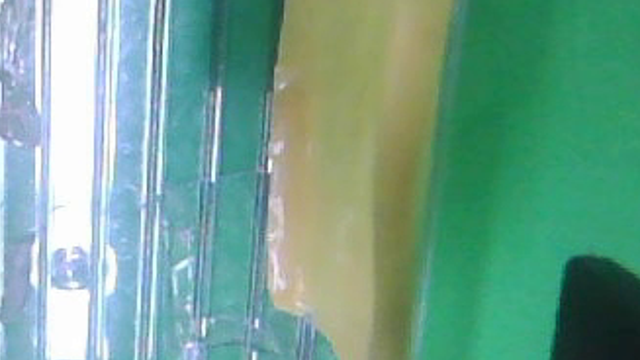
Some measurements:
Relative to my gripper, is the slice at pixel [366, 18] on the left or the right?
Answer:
right
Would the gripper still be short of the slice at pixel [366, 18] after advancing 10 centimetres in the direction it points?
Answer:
no
